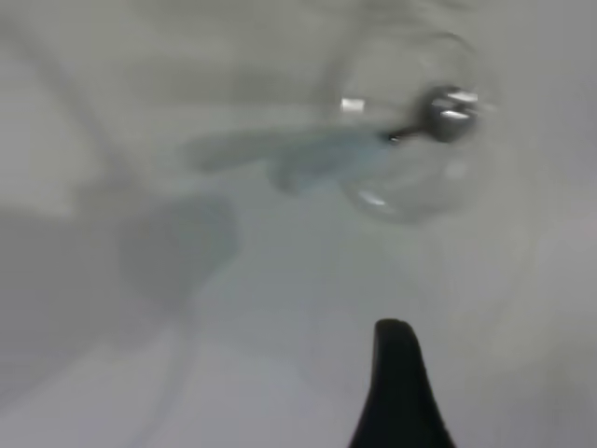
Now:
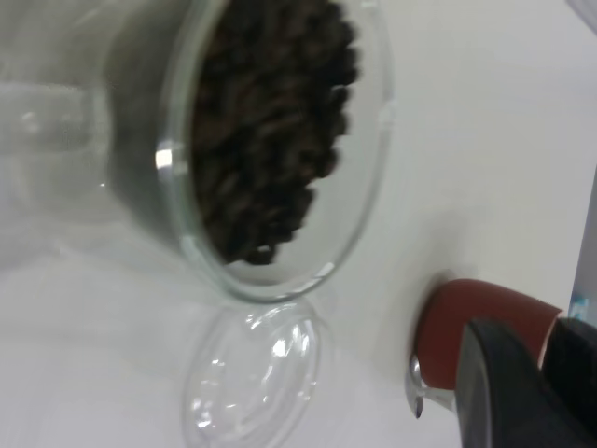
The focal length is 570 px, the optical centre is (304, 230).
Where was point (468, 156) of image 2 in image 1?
out of view
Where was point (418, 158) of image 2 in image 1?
out of view
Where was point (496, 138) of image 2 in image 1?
out of view
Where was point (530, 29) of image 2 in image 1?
out of view
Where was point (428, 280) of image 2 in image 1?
out of view
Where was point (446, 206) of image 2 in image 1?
out of view
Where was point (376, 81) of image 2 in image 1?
out of view
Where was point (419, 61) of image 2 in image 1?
out of view
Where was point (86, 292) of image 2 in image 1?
[396, 47]
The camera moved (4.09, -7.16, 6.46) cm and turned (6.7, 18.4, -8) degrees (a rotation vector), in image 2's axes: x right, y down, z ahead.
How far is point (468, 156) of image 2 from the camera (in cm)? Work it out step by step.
Same point in image 1: out of view, so can't triangulate
Depth: about 45.8 cm
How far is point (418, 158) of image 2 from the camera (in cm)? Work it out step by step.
Same point in image 1: out of view, so can't triangulate
Depth: about 38.6 cm
